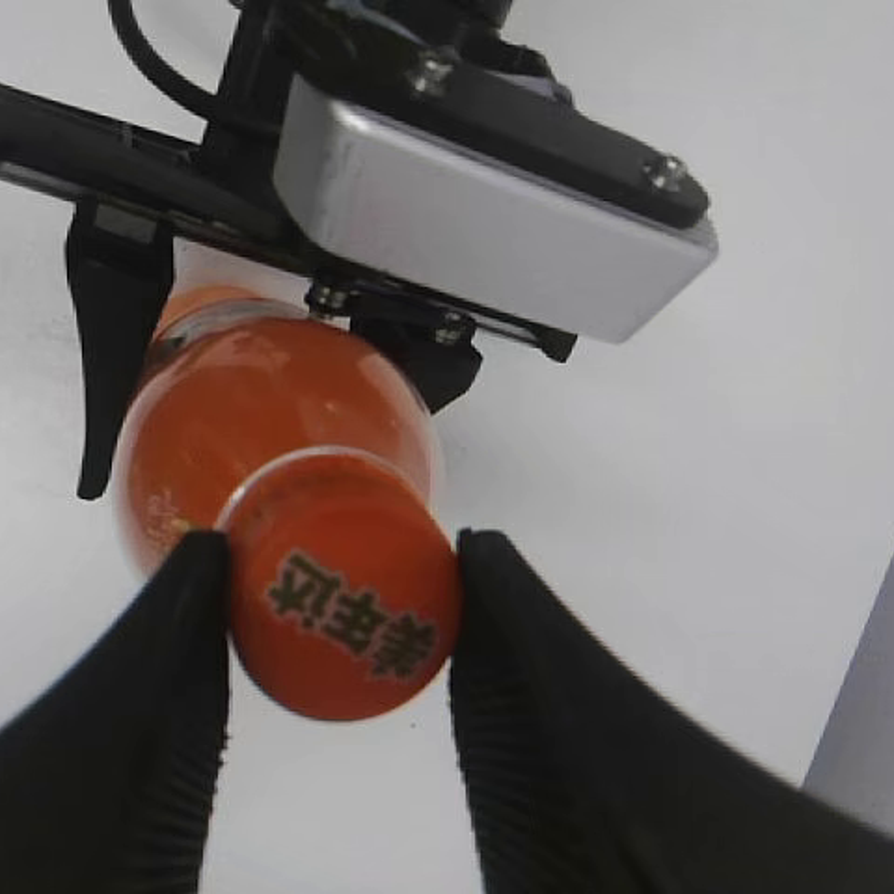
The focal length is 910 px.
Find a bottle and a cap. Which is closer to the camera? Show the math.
Bottle: pixel (272, 433), depth ~ 13.9 cm
Cap: pixel (343, 582), depth ~ 10.4 cm
Compare the depths: 10.4 < 13.9
Closer to the camera: cap
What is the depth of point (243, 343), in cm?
16.0
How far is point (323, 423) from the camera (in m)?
0.141
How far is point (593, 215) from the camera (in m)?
0.140
